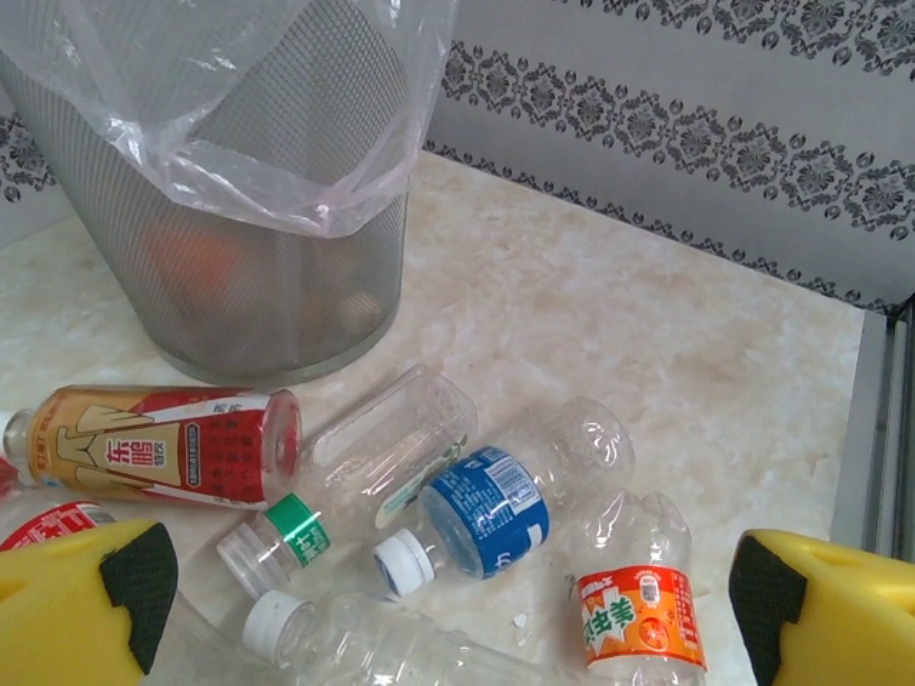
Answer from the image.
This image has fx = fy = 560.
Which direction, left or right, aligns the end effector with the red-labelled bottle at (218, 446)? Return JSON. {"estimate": "left"}
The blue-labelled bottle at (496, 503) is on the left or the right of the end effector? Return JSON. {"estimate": "right"}
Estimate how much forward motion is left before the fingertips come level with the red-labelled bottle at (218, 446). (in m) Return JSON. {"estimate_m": 0.181}
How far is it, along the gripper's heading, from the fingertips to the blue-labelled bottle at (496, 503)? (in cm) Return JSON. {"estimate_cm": 16.1}
